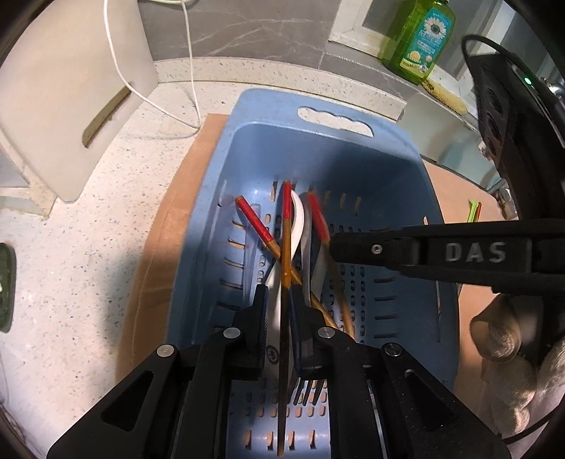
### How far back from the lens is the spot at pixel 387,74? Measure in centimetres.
27.7 cm

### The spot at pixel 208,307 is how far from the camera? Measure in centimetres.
12.6 cm

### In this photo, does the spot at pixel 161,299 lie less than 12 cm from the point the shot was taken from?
no

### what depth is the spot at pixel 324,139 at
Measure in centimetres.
16.1 cm

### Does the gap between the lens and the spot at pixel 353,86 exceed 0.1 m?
yes

